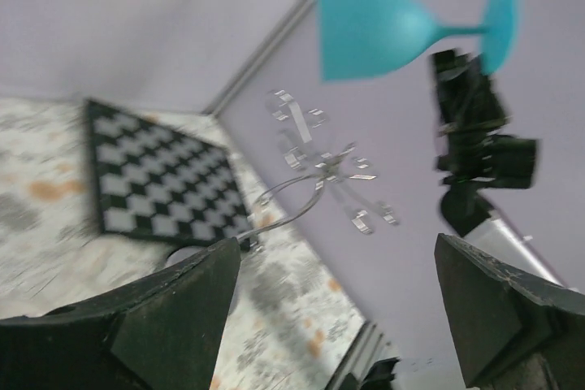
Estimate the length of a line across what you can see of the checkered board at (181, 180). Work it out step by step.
Actual span ≈ 30.0 cm
Edges: (92, 166), (238, 189)
Apparent span = sqrt((238 - 92)^2 + (189 - 166)^2) = 148 px
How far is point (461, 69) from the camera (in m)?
0.45
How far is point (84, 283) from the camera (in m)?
0.46
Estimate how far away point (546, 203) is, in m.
0.75
